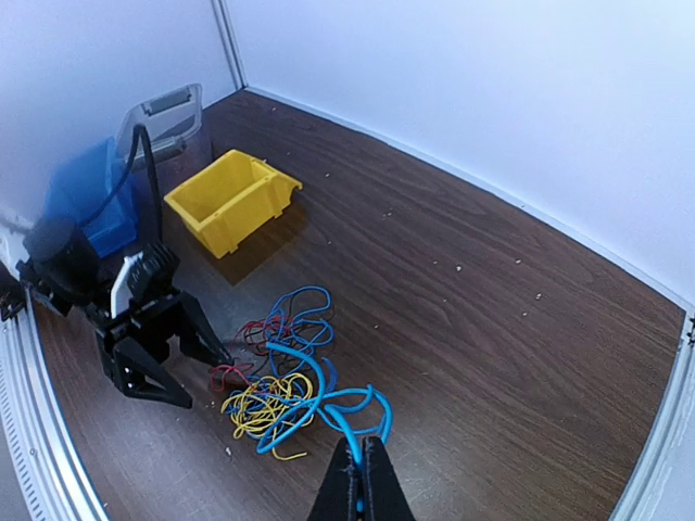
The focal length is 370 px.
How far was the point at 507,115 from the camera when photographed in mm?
480

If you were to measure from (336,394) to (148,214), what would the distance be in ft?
1.586

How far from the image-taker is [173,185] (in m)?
0.581

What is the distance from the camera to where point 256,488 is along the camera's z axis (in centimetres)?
31.9

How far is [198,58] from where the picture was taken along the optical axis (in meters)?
0.825

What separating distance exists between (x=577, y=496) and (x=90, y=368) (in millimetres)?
625

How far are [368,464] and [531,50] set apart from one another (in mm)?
500

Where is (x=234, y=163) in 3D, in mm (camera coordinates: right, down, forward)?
(-195, -156, 570)

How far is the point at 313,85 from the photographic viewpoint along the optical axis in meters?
0.761

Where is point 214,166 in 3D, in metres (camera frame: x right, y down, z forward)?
(-0.220, -0.145, 0.545)

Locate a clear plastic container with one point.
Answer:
(169, 109)

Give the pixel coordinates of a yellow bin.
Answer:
(231, 200)

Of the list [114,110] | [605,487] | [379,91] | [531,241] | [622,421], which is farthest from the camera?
[114,110]

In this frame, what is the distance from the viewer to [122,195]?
54.9 cm

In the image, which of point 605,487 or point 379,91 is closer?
point 605,487

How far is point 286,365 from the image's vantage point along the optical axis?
40.8 cm

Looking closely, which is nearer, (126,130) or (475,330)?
(475,330)

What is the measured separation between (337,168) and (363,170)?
0.047 meters

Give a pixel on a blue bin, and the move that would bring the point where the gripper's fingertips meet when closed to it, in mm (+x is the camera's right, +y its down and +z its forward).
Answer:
(87, 186), offset (-559, -206, 532)

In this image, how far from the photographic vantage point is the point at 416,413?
14.19 inches
